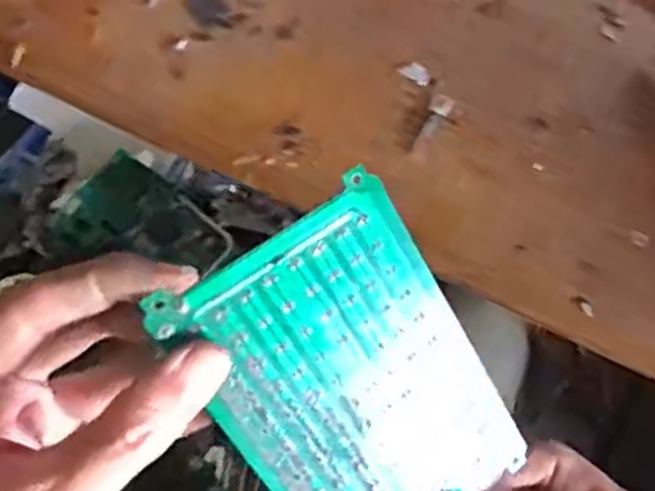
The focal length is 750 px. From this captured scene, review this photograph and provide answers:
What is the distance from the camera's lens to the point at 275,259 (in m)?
0.24

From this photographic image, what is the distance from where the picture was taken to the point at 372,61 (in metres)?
0.39

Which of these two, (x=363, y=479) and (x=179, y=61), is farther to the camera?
(x=179, y=61)

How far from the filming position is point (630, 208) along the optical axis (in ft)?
1.10

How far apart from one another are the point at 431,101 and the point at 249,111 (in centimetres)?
9.6

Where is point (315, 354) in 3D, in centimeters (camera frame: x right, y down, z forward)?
(-0.3, 3.6, 25.3)

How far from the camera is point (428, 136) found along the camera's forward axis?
371mm

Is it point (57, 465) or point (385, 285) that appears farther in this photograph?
point (385, 285)

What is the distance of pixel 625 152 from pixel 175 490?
0.44 meters

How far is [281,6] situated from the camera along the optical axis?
415 millimetres

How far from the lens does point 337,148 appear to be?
38.3 centimetres

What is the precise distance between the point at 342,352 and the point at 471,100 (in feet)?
0.56

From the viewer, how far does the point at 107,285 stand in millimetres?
237

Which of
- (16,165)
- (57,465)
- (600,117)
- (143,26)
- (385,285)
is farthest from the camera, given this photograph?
(16,165)

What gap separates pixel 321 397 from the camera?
0.26m

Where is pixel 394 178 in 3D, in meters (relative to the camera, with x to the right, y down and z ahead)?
(0.034, -0.033, 0.368)

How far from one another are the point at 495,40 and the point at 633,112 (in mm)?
81

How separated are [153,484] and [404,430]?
15.47 inches

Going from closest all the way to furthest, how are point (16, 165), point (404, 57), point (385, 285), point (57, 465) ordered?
point (57, 465) → point (385, 285) → point (404, 57) → point (16, 165)

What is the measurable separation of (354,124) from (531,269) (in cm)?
11.5

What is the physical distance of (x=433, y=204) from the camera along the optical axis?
1.196 feet

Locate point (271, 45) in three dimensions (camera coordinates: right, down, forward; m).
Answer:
(-0.027, -0.107, 0.412)

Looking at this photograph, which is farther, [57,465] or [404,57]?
[404,57]
